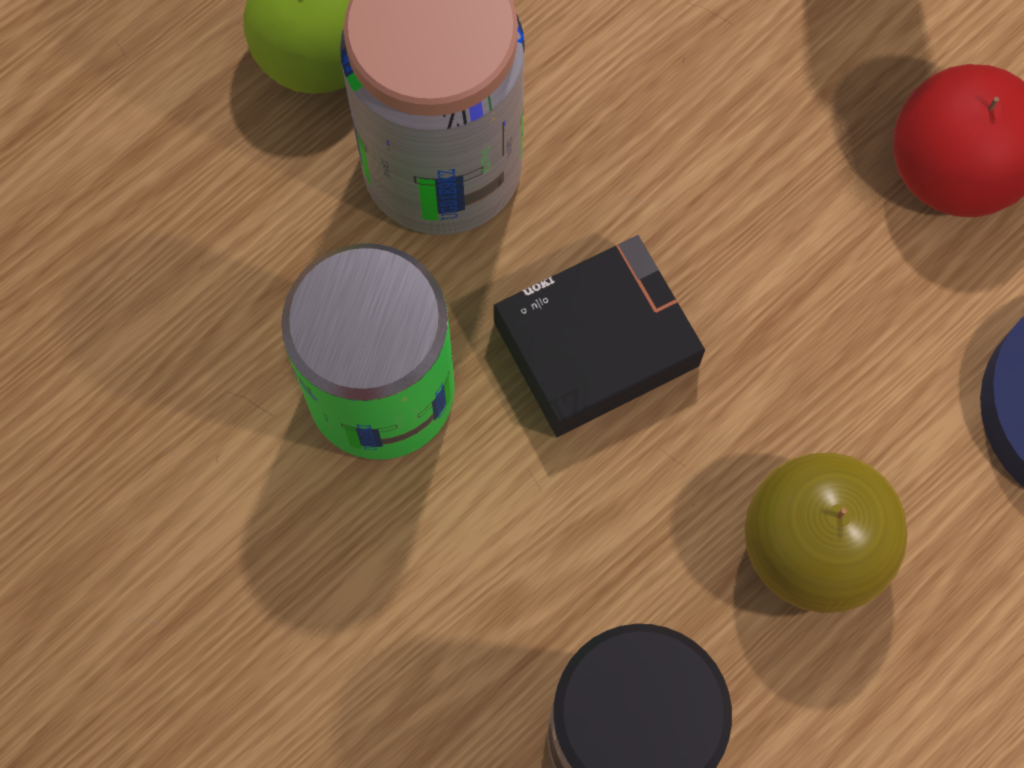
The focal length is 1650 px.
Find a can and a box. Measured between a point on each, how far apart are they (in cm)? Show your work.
Can: at (371, 349), depth: about 72.7 cm
Box: at (598, 335), depth: about 81.6 cm
Gap across the image: about 10.5 cm
Depth gap = 81.6 - 72.7 = 8.9 cm
Straight-line distance = sqrt(gap across the image^2 + depth gap^2) = sqrt(10.5^2 + 8.9^2) = 13.8 cm
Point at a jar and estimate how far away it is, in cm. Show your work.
Pixel: (436, 107)
Opposite edges: (352, 117), (522, 117)
Apparent size = 522 - 352 = 170 px
Real size: about 8.0 cm
Distance = focal length * real size / apparent size = 1650 * 8.0 / 170 = 77.6 cm
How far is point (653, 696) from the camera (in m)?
0.682
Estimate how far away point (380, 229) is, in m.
0.863
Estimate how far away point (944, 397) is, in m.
0.837
